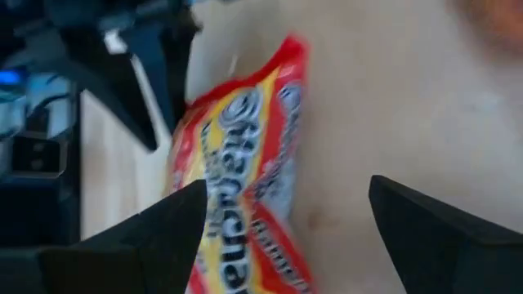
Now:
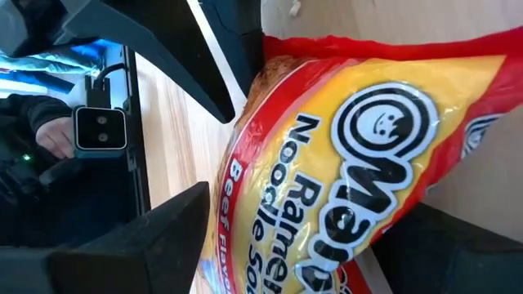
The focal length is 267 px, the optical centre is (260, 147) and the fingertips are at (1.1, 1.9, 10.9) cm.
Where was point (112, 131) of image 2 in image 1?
[47, 158]
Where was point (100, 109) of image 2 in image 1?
[37, 138]
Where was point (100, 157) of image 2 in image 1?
[32, 182]
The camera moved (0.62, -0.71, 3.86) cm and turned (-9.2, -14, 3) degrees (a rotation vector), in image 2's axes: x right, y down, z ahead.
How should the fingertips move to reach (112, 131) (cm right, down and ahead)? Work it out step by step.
In image 1: (47, 158)
Lens distortion: small
Without the rotation = (47, 158) rotated by (9.2, 14, -3) degrees = (137, 124)
Shift in x = 137 - 112 = 25 px
Pixels from centre = 137 - 260 = -123 px
Depth = (focal length · move right - pixels from centre · move ahead) / shift = (267 · 0.62 - (-123) · 3.86) / 25 = (165.54 - (-474.78)) / 25 = 640.32 / 25 = 25.6 cm
Right of the camera ≈ -14.4 cm
Down from the camera ≈ -1.5 cm
From the fingertips = (right, down, depth) - fingertips = (-14.4, -1.5, 25.6) - (1.1, 1.9, 10.9) = (-15.5, -3.4, 14.7) cm
Between the fingers? no
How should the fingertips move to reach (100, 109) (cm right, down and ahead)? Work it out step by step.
In image 1: (37, 138)
Lens distortion: small
Without the rotation = (37, 138) rotated by (9.2, 14, -3) degrees = (127, 108)
Shift in x = 127 - 100 = 27 px
Pixels from centre = 127 - 260 = -133 px
Depth = (focal length · move right - pixels from centre · move ahead) / shift = (267 · 0.62 - (-133) · 3.86) / 27 = (165.54 - (-513.38)) / 27 = 678.92 / 27 = 25.1 cm
Right of the camera ≈ -15.2 cm
Down from the camera ≈ -3.6 cm
From the fingertips = (right, down, depth) - fingertips = (-15.2, -3.6, 25.1) - (1.1, 1.9, 10.9) = (-16.3, -5.5, 14.2) cm
Between the fingers? no
